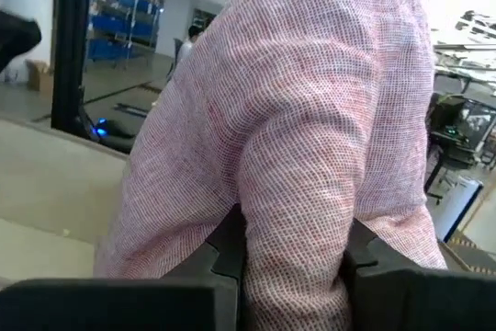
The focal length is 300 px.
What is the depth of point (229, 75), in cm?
9.4
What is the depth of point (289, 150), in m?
0.080
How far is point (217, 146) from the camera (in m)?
0.098
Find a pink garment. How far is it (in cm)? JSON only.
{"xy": [290, 221], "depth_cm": 7.4}
